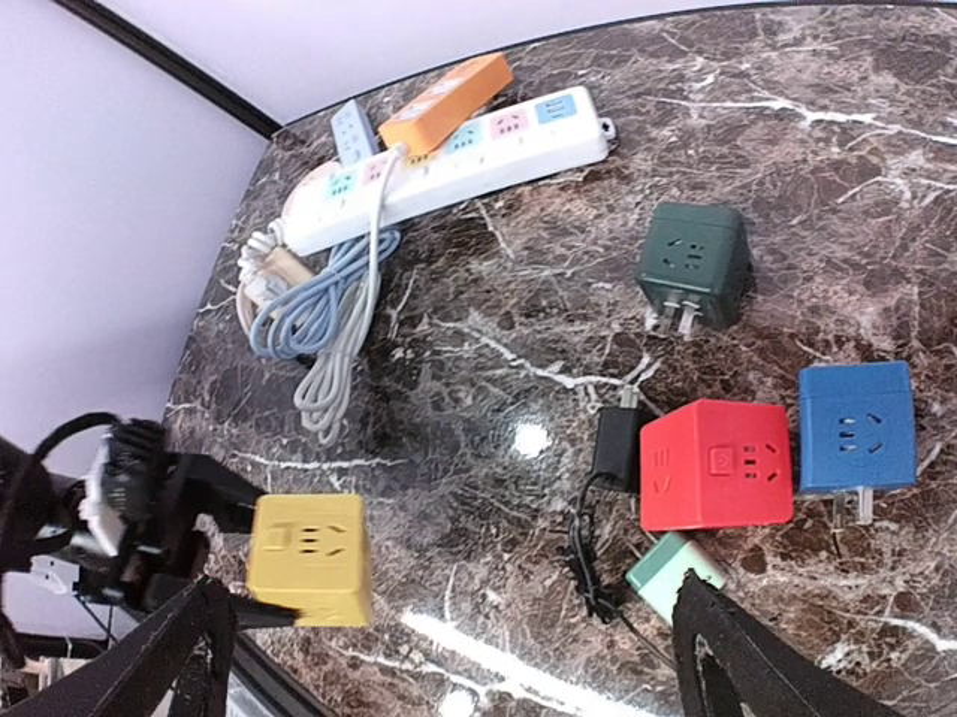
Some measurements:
Question: Is the blue socket cube @ (859, 426) positioned on the right or on the left of the red socket cube @ (715, 456), as seen in the image?
Answer: right

Question: In comparison with the blue socket cube @ (859, 426), is the green socket cube @ (696, 254) positioned left or right in the photo?
Answer: left

Question: Given the green socket cube @ (696, 254), is the red socket cube @ (715, 456) down or up from it in the picture?
Answer: down

Question: If the camera-carrying gripper advances 2.3 in, do the fingertips travel past the point even with the blue socket cube @ (859, 426)? (Y/N)
Answer: N

